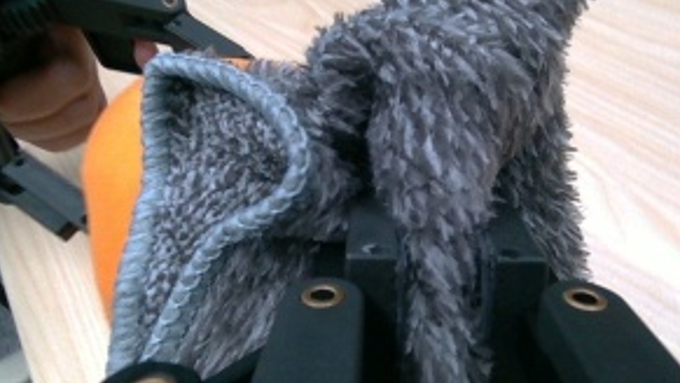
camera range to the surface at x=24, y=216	30.8 centimeters.
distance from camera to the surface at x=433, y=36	8.0 centimeters.
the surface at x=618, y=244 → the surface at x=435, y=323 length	17.4 centimeters.
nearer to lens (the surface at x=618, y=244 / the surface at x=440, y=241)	The surface at x=440, y=241.
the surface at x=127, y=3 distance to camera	17.7 centimeters.
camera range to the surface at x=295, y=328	6.3 centimeters.
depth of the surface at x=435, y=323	7.4 centimeters.
